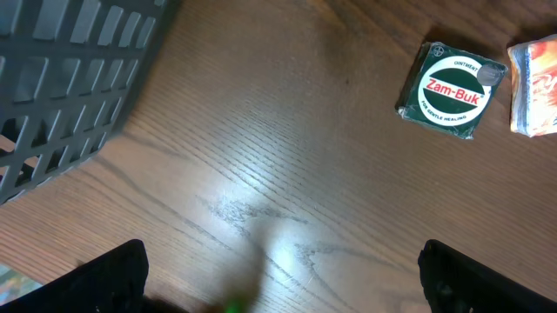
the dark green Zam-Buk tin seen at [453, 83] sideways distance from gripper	14.0 cm right.
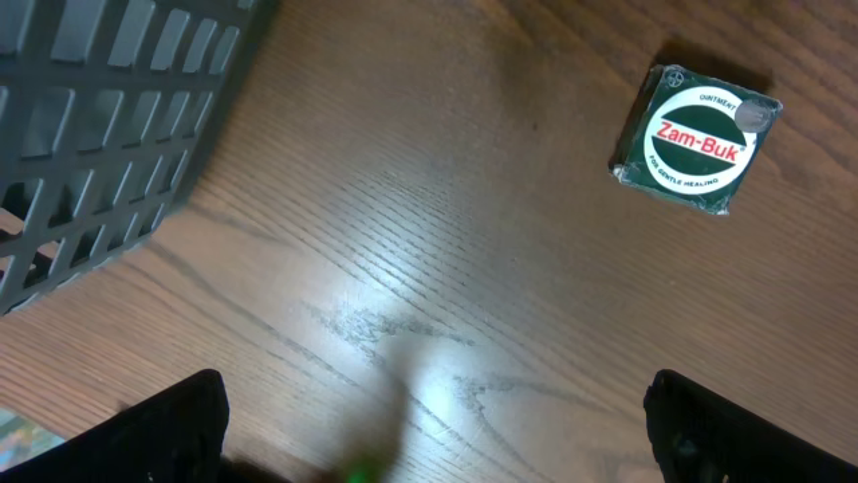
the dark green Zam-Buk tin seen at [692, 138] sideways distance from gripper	13.8 cm right.
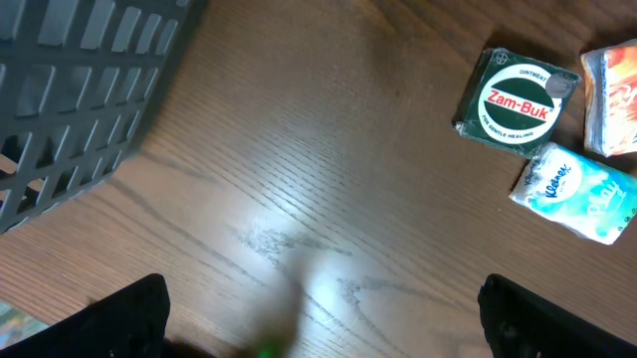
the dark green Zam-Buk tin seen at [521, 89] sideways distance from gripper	14.2 cm right.
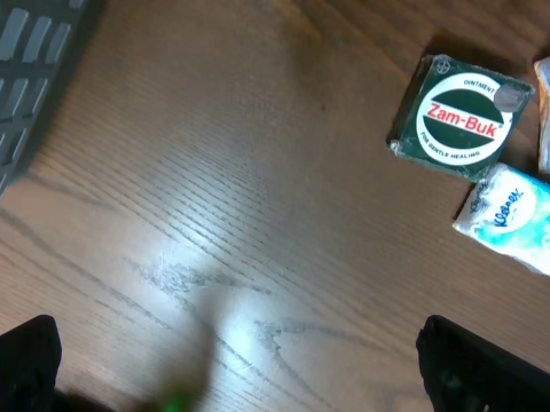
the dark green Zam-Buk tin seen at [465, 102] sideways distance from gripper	14.2 cm right.
